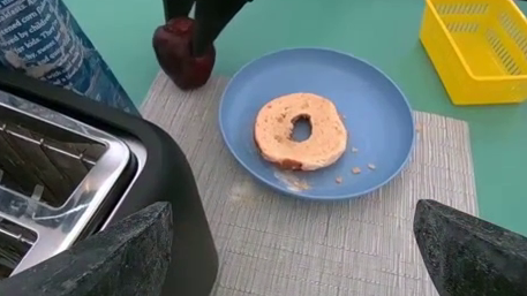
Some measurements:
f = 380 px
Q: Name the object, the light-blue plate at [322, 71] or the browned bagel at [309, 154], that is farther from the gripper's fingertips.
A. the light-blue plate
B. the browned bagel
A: A
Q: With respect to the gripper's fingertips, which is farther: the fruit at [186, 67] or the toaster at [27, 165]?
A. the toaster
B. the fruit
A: B
